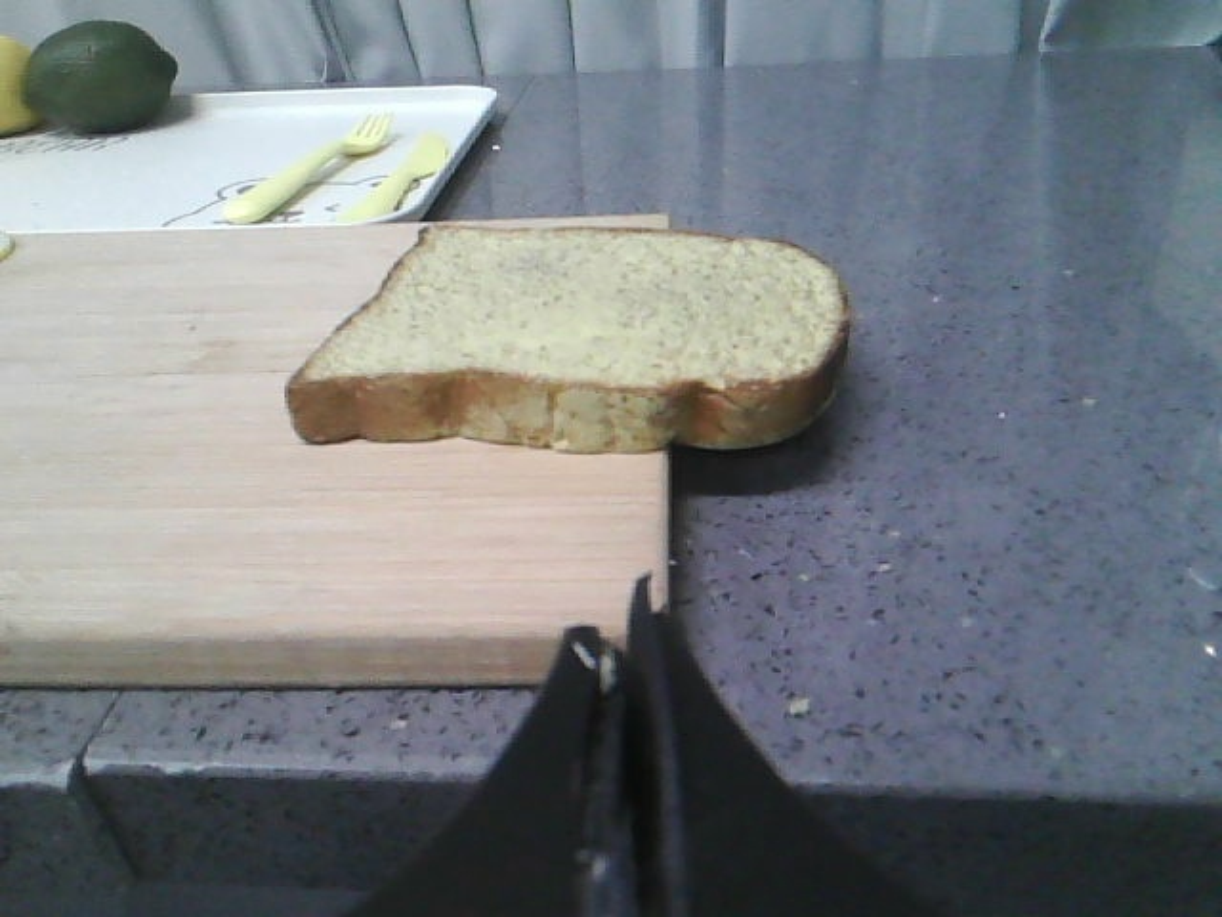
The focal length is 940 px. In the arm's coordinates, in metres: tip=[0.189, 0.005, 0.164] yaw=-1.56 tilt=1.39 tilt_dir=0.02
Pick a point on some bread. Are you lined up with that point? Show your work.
Bread: pixel (562, 339)
Where the gripper would land if lowered vertically: below the picture
Offset right in the picture ~ -0.016 m
Offset up in the picture ~ 0.152 m
Picture right, in the arm's axes = (cos(yaw), sin(yaw)) = (cos(-1.56), sin(-1.56)) = (0.011, -1.000)
Picture up, in the arm's axes = (-sin(yaw), cos(yaw)) = (1.000, 0.011)
Move = offset right * picture right + offset up * picture up = -0.016 * (0.011, -1.000) + 0.152 * (1.000, 0.011) = (0.152, 0.018) m
Goal = tip + move = (0.189, 0.005) + (0.152, 0.018) = (0.341, 0.023) m
Distance to move = sqrt(0.152**2 + 0.018**2) = 0.153 m
Lined up (within 0.02 m)? 0.153 >= 0.02, so no
